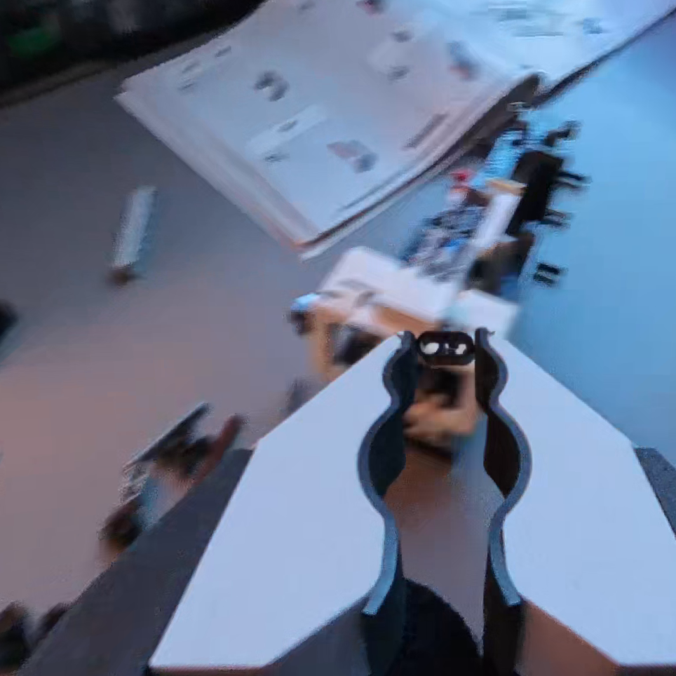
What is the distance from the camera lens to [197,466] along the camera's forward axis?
25.1 centimetres

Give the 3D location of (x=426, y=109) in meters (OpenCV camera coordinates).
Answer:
(0.055, -0.132, 0.345)

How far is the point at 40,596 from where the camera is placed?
231 mm

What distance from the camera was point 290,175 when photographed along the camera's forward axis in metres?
0.340

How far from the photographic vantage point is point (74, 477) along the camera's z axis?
25.6 cm

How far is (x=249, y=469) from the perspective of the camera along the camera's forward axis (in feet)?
0.310

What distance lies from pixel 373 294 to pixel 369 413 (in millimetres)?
113

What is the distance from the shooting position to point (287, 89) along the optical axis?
378 millimetres

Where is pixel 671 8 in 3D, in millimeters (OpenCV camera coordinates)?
(247, -242, 404)

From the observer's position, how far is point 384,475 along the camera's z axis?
102mm

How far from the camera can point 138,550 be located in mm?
81

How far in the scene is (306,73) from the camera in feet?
1.255

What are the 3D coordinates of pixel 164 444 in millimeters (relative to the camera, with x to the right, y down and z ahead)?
(-70, 47, 255)
